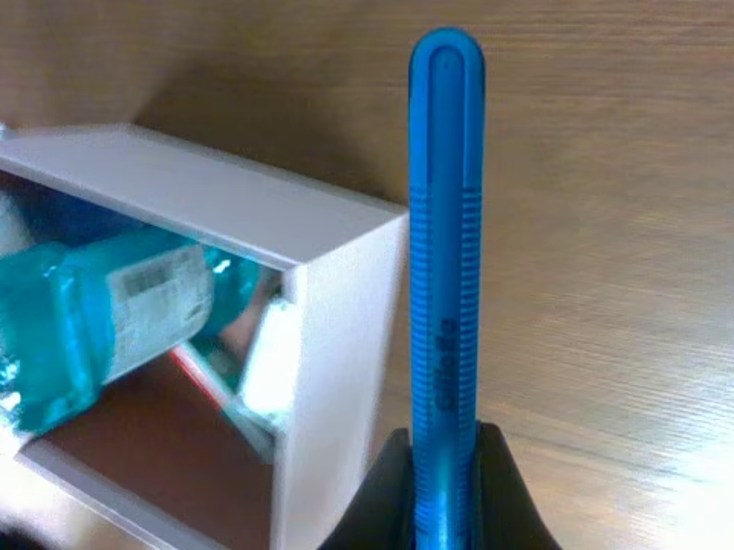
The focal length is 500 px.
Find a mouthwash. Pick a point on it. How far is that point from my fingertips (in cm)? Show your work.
Where the fingertips would meet: at (427, 455), depth ≈ 9.5 cm
Mouthwash: at (77, 312), depth ≈ 19.2 cm
Ahead = object depth - fingertip depth = 19.2 - 9.5 = 9.7 cm
Right of the fingertips ≈ -13.7 cm
Down from the fingertips ≈ -2.0 cm
Straight-line distance = √(ahead² + right² + down²) = √(9.7² + (-13.7)² + (-2.0)²) = 16.9 cm
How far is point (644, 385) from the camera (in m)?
0.23
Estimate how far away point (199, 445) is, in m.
0.33
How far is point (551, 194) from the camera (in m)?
0.22
